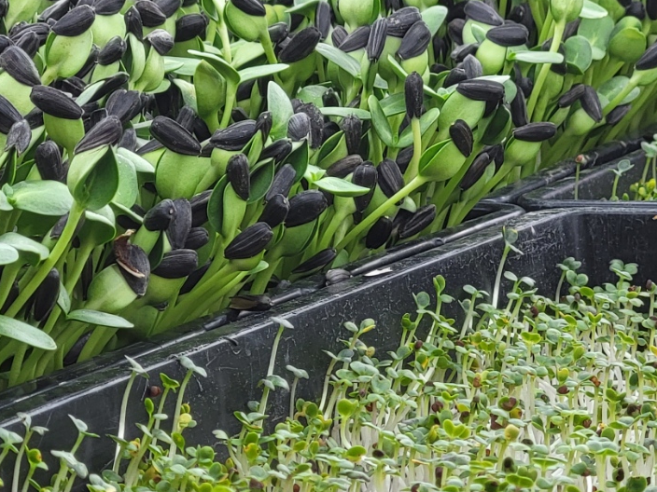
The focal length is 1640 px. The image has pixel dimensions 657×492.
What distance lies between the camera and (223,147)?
3.94 feet

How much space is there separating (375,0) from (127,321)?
61 cm

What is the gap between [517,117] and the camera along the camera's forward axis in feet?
5.19

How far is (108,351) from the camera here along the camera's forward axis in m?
1.21

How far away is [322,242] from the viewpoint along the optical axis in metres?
1.36

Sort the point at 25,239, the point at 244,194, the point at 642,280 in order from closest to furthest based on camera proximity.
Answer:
1. the point at 25,239
2. the point at 244,194
3. the point at 642,280

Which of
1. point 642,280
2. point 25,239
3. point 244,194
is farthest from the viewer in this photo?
point 642,280

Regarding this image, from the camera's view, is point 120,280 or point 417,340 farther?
point 417,340

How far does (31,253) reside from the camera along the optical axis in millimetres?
1041

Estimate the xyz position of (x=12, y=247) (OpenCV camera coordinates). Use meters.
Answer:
(-0.18, 0.00, 0.97)

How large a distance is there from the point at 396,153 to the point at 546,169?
0.39 meters

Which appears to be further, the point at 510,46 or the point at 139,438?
the point at 510,46

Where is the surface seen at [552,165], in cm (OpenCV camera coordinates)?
(25, -9, 182)

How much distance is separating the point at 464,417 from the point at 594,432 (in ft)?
0.36

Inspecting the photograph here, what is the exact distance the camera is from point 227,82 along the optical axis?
132 centimetres

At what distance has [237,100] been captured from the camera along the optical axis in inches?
56.8

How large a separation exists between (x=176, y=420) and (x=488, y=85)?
0.52m

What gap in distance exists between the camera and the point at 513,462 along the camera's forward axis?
1072 millimetres

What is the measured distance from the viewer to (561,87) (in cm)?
174

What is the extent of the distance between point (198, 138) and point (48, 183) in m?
0.27

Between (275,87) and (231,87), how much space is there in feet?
0.12

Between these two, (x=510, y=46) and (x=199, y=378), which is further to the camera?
(x=510, y=46)

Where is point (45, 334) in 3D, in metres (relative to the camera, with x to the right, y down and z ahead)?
(-0.17, 0.05, 1.02)
